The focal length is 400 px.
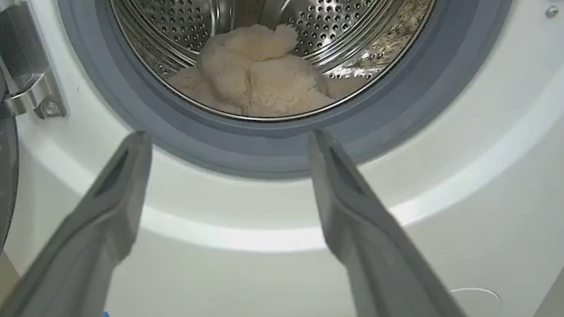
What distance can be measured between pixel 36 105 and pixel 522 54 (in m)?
0.39

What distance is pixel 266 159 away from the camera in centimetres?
37.2

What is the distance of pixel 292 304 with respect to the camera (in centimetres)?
48.0

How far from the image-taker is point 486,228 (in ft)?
1.39

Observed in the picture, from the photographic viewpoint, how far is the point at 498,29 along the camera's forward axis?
1.024 feet

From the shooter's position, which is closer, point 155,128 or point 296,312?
point 155,128

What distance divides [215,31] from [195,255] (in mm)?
325

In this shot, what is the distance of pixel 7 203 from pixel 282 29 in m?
0.39

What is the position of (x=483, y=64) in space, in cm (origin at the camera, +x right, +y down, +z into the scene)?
(16.4, -7.7, 33.3)

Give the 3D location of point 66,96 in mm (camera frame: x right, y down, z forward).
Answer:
(-183, -52, 310)

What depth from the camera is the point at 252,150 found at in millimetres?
378

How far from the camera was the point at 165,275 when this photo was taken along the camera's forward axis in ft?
1.41

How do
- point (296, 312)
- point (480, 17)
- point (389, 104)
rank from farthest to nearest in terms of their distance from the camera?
point (296, 312)
point (389, 104)
point (480, 17)

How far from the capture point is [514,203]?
404 millimetres

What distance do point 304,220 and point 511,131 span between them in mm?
208

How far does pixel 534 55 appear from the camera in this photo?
0.33 metres

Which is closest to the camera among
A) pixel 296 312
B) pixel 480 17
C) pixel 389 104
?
pixel 480 17

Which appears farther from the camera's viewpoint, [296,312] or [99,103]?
[296,312]

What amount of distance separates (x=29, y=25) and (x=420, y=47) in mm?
331

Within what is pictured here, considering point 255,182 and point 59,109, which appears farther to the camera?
point 255,182

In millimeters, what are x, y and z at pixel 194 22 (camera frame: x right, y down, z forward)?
(-129, -199, 552)

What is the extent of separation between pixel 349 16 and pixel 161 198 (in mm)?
349

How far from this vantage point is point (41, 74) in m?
0.29
